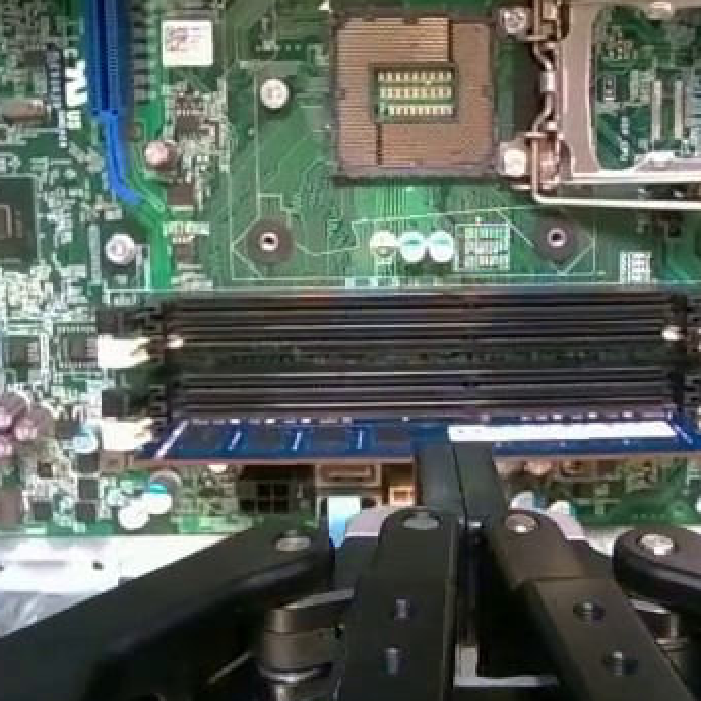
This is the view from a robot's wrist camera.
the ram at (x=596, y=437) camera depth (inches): 7.4
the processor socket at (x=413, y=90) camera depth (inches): 8.0
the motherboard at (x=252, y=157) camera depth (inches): 8.1
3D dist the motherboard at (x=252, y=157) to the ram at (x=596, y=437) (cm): 10.9
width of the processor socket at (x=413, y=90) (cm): 4.0
